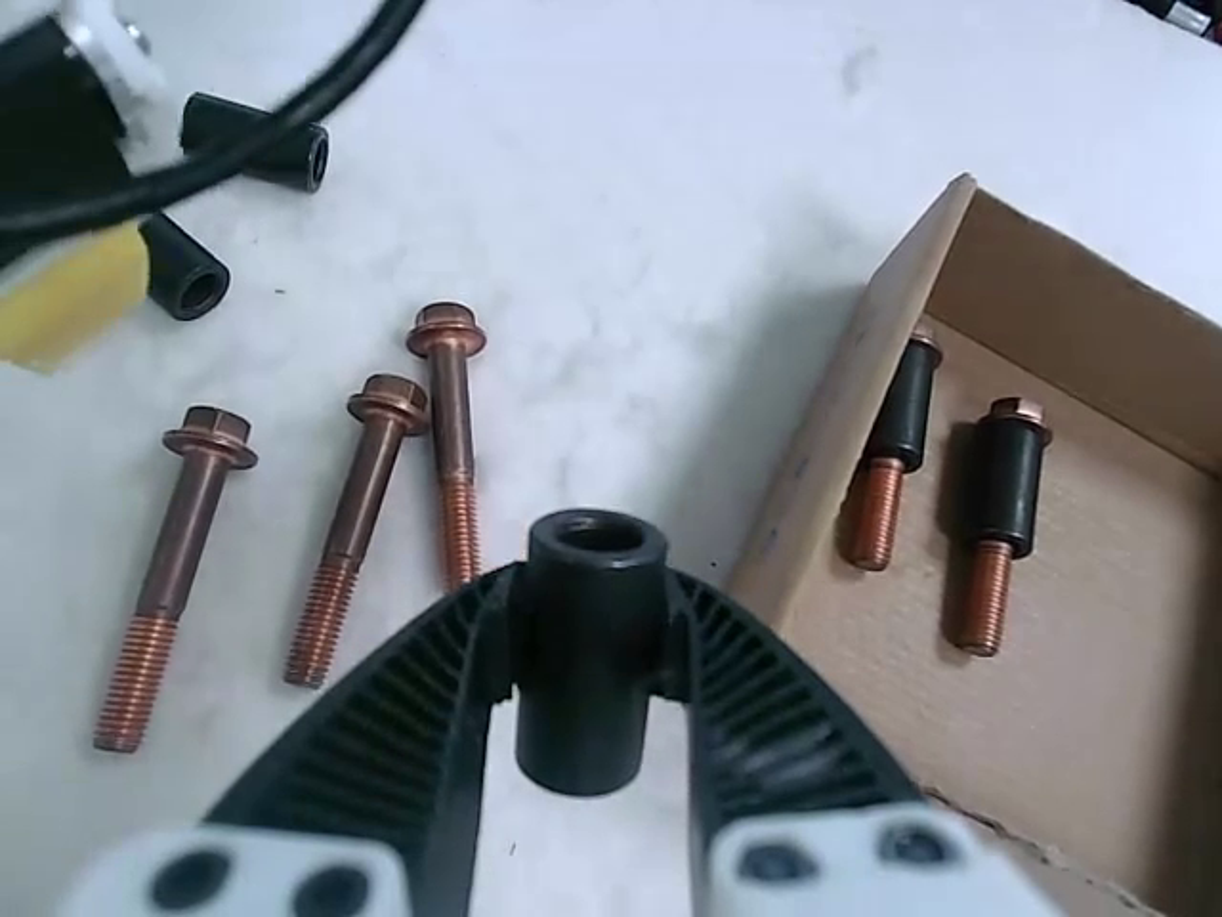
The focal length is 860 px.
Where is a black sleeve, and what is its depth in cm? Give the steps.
Location: (594, 660)
Opposite edges: (583, 796), (592, 511)
Size in pixels = sqrt((592 - 583)^2 + (796 - 511)^2) = 285 px
Physical size: about 4.2 cm
Depth = focal length * physical size / size in pixels = 860 * 4.2 / 285 = 12.7 cm
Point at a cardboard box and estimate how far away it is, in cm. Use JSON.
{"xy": [860, 402], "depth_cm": 20.5}
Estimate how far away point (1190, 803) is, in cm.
23.4
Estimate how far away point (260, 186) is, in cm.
24.0
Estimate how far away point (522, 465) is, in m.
0.228
